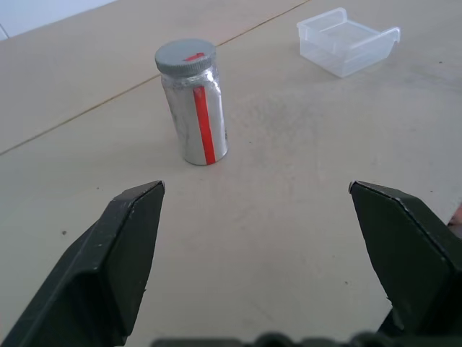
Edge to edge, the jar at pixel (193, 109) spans forty-three millimetres.
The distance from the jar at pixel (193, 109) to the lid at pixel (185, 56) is forty millimetres.
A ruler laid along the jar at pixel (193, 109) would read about one hundred six millimetres.
